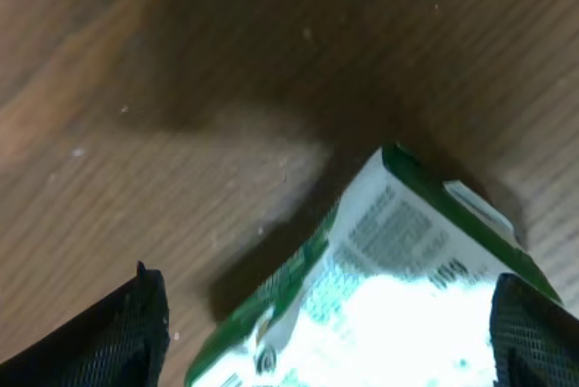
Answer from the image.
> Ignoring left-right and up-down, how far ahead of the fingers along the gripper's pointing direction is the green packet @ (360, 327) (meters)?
I'd say 0.012 meters.
